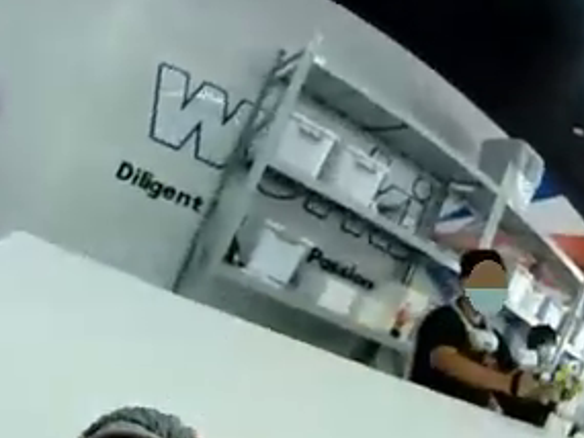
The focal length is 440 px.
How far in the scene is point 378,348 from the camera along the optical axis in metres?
3.00

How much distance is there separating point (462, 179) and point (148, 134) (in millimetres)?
2022

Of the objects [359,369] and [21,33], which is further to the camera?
[21,33]

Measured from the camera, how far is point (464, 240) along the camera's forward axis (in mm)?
3174

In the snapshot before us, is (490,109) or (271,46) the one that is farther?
(490,109)

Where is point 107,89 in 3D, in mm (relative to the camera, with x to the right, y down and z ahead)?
(-1000, -763, 2226)

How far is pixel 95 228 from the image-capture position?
2300 mm

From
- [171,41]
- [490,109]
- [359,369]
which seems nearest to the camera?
[359,369]

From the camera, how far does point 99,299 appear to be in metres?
0.58

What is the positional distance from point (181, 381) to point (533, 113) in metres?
3.50

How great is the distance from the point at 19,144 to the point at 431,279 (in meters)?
2.90

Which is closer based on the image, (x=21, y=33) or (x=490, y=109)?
(x=21, y=33)

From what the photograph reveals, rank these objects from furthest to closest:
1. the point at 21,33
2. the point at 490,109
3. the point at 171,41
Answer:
the point at 490,109 > the point at 171,41 > the point at 21,33

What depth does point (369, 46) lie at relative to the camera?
2860 mm

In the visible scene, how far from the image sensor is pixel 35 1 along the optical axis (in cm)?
189.4

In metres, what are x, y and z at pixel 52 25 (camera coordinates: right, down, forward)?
(-1.239, -1.124, 1.972)

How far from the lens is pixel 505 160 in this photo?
2.79 meters

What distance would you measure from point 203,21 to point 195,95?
47.6cm

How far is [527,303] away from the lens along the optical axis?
292.8 cm

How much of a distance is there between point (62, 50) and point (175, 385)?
7.375ft

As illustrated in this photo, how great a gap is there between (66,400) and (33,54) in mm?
2306

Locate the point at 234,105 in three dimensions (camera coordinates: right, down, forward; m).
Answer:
(-0.321, -0.683, 2.537)

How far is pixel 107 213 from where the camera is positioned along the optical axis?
2322 mm
